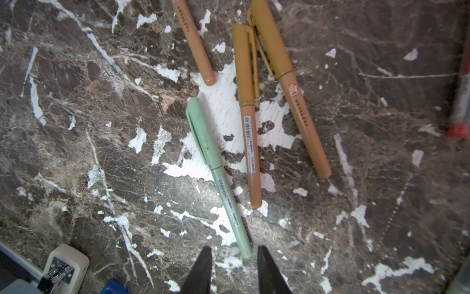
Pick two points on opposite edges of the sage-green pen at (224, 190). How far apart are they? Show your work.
Actual size ≈ 13.8 cm
Endpoints: (189, 99), (250, 256)
Size in the image = √((250 − 189)² + (256 − 99)²) = 168 px
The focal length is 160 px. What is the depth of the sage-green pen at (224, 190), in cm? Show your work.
Depth = focal length × actual size / size in the image = 160 × 13.8 / 168 = 13.1 cm
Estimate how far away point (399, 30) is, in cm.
11.6
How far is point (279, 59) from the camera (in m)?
0.122
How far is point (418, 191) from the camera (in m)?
0.124
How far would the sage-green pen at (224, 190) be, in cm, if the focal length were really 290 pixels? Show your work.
Depth = focal length × actual size / size in the image = 290 × 13.8 / 168 = 23.8 cm
